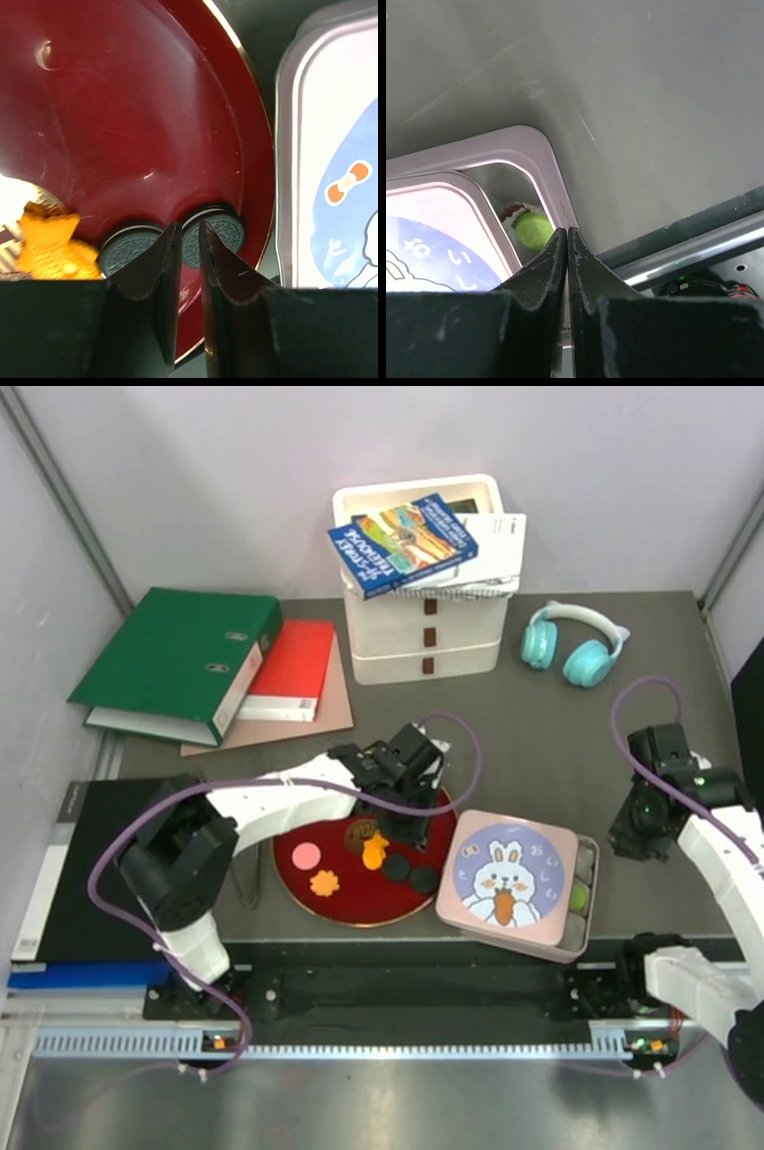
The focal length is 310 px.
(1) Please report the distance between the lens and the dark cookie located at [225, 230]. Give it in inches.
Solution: roughly 7.5 inches
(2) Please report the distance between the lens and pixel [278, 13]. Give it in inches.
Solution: roughly 6.0 inches
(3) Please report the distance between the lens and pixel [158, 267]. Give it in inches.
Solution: roughly 3.5 inches
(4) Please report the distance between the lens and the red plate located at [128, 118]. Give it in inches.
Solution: roughly 6.0 inches
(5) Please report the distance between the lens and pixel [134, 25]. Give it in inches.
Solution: roughly 5.2 inches
